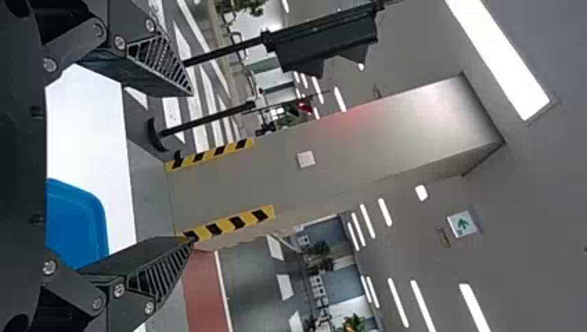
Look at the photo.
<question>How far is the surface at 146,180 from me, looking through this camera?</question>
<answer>Looks like 2173 mm.</answer>
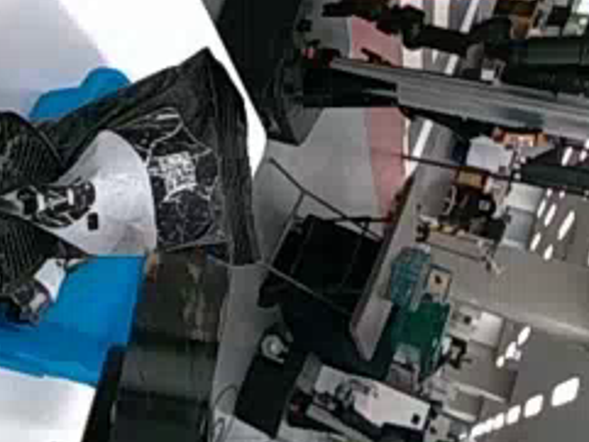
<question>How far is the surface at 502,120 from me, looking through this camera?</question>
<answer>Looks like 1832 mm.</answer>
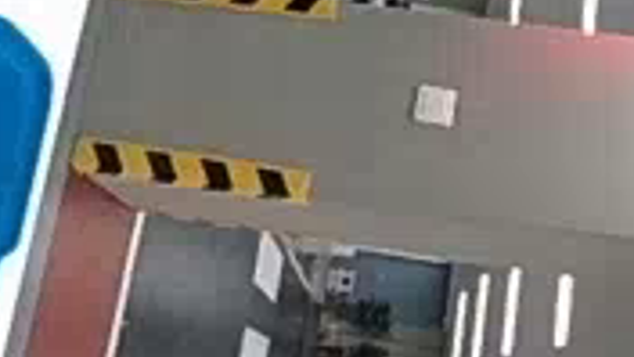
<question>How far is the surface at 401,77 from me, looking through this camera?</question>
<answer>Looks like 2580 mm.</answer>
